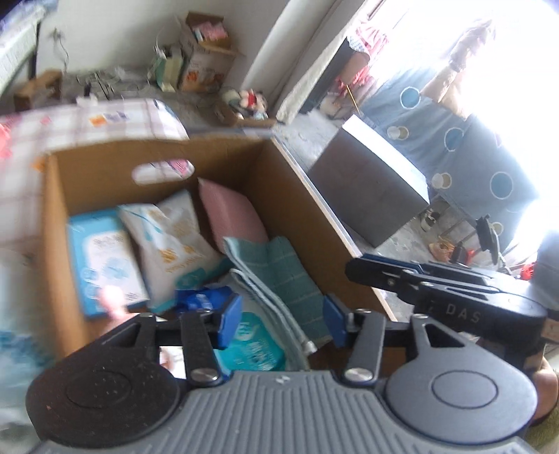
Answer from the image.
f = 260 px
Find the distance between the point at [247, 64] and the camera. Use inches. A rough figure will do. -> About 50 in.
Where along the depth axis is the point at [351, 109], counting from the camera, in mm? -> About 2254 mm.
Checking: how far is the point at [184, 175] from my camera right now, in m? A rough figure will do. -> About 0.31 m.
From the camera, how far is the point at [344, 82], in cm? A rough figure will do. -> About 180 cm.
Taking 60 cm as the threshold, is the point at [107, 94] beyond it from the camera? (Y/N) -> Y.
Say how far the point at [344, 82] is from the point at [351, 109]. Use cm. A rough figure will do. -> About 49 cm.
